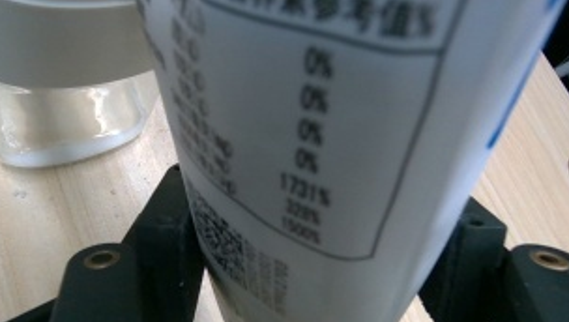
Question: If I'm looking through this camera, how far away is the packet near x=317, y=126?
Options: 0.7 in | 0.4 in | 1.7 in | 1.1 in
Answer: 1.7 in

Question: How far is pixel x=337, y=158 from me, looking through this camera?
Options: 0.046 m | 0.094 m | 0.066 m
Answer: 0.046 m

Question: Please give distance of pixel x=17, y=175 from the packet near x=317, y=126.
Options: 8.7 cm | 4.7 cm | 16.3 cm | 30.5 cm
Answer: 16.3 cm

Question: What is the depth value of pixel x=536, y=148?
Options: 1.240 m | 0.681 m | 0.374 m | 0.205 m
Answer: 0.374 m

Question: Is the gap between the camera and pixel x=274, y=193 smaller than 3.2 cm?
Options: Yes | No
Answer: No

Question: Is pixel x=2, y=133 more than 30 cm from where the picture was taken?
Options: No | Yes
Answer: No

